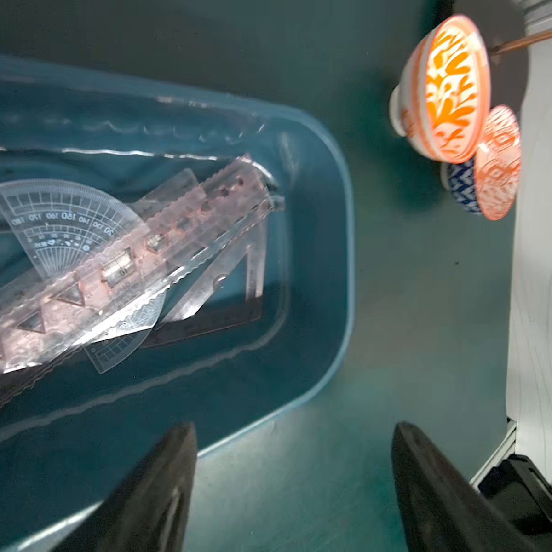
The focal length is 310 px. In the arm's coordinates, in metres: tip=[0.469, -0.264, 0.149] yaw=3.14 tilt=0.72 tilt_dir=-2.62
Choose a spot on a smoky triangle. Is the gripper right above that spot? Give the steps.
Smoky triangle: pixel (211, 314)
Going straight down, the gripper lands at: (172, 329)
Gap right in the image ≈ 0.026 m
Gap up in the image ≈ 0.005 m
Image right, in the arm's axes = (cos(yaw), sin(yaw)) = (cos(3.14), sin(3.14)) = (-1.000, 0.002)
Image up, in the arm's axes = (-sin(yaw), cos(yaw)) = (-0.002, -1.000)
Move = gap right · image right + gap up · image up = 0.026 · (-1.000, 0.002) + 0.005 · (-0.002, -1.000) = (-0.026, -0.005) m
Target = tip + move = (0.469, -0.264) + (-0.026, -0.005) = (0.443, -0.269) m
Length of the move = √((-0.026)² + (-0.005)²) = 0.026 m
Lined up (within 0.02 m)? 0.026 ≥ 0.02, so no
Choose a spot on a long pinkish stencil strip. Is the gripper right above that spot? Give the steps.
Long pinkish stencil strip: pixel (97, 281)
Going straight down, the gripper lands at: (172, 329)
Gap right in the image ≈ -0.039 m
Gap up in the image ≈ 0.036 m
Image right, in the arm's axes = (cos(yaw), sin(yaw)) = (cos(3.14), sin(3.14)) = (-1.000, 0.002)
Image up, in the arm's axes = (-sin(yaw), cos(yaw)) = (-0.002, -1.000)
Move = gap right · image right + gap up · image up = -0.039 · (-1.000, 0.002) + 0.036 · (-0.002, -1.000) = (0.039, -0.036) m
Target = tip + move = (0.469, -0.264) + (0.039, -0.036) = (0.508, -0.300) m
Length of the move = √(0.039² + (-0.036)²) = 0.053 m
Lined up (within 0.02 m)? 0.053 ≥ 0.02, so no
